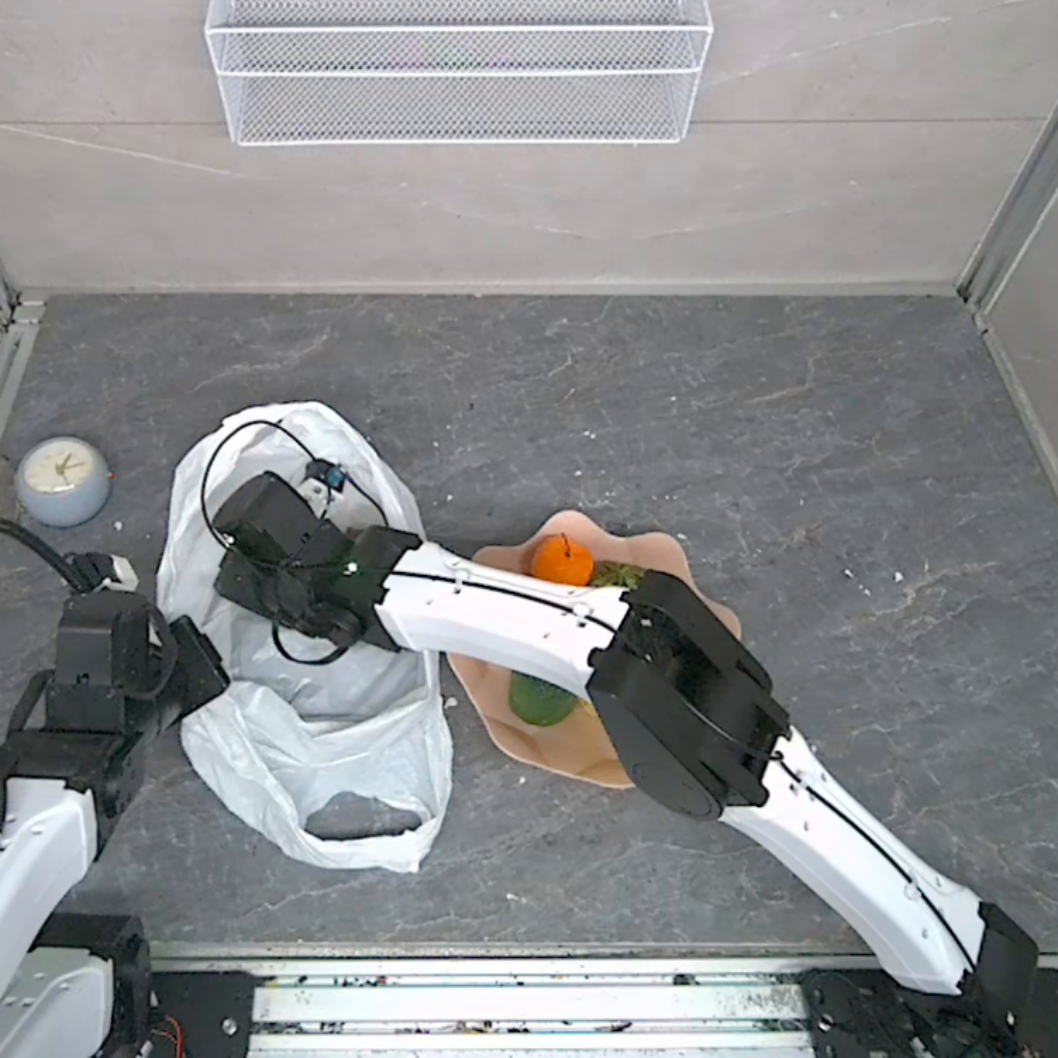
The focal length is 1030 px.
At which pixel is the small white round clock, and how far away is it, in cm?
(62, 481), 100.9 cm
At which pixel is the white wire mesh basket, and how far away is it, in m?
(593, 65), 0.951 m
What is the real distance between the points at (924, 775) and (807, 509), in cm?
27.0
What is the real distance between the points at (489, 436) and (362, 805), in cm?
40.2
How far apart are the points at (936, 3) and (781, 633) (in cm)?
61.8
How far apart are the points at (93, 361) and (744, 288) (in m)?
0.773
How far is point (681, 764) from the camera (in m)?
0.588
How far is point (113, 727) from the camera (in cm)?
66.9
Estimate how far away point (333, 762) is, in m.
0.819
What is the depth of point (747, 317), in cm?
121.1
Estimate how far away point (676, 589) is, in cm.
62.0
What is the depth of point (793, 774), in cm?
62.8
